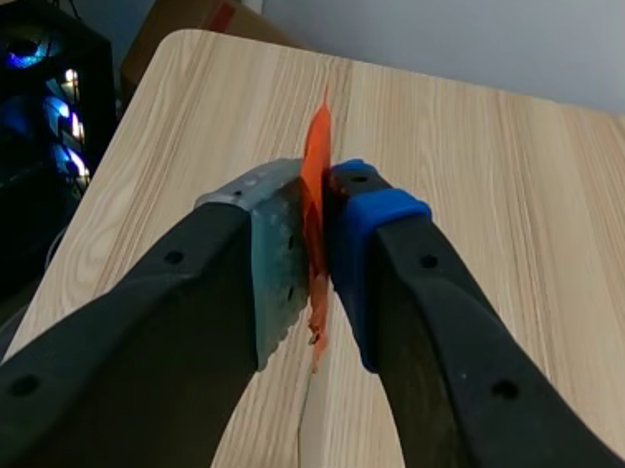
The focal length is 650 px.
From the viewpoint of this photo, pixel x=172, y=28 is 107 cm away.
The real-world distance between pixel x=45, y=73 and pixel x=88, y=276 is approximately 64 cm.
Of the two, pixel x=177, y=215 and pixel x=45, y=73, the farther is pixel x=45, y=73.
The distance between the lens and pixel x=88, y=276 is 49 cm.
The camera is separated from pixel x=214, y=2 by 103 cm.
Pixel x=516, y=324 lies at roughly 51 cm from the camera.
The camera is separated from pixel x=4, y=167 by 117 cm.
